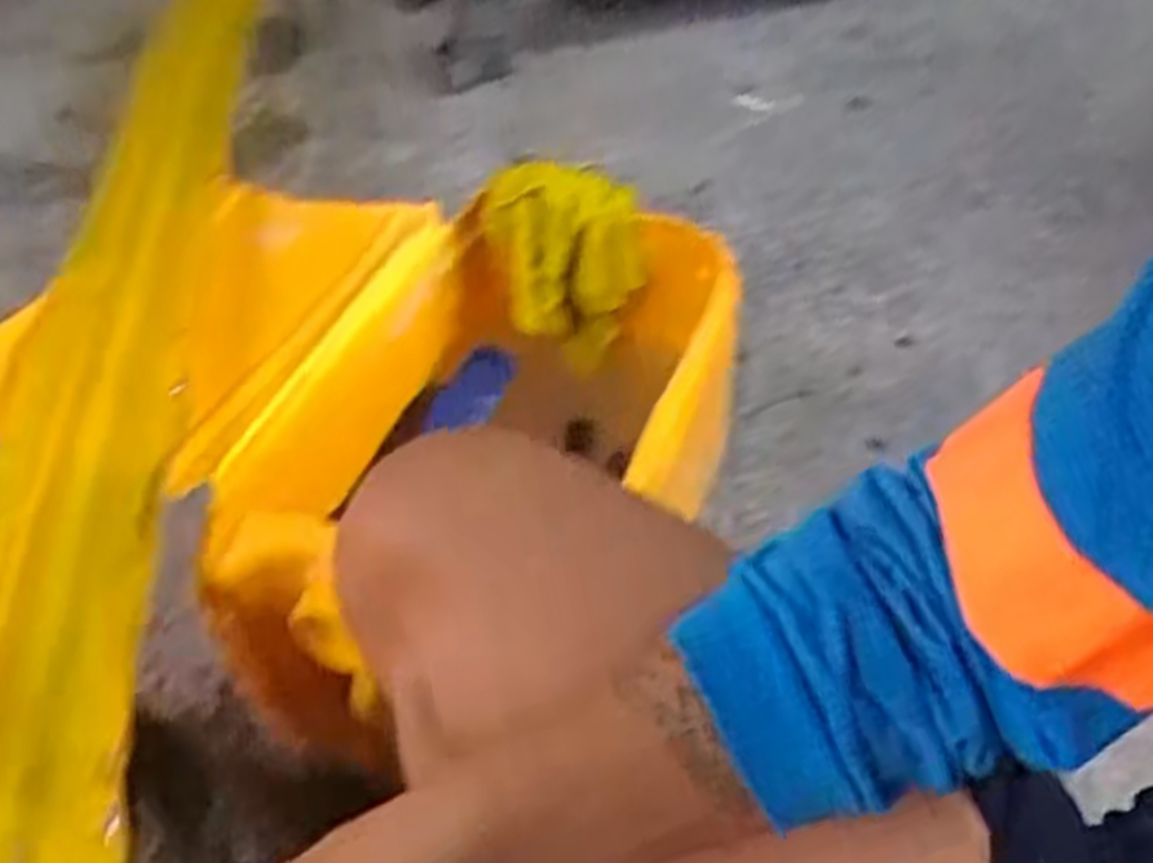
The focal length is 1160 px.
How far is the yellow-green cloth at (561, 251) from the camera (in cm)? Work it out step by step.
Endpoints: (576, 165), (578, 366)
Real size: about 15.2 cm
Apparent size = sqrt((578 - 576)^2 + (366 - 165)^2) = 201 px
Distance from the camera = focal length * real size / apparent size = 1160 * 15.2 / 201 = 87.7 cm
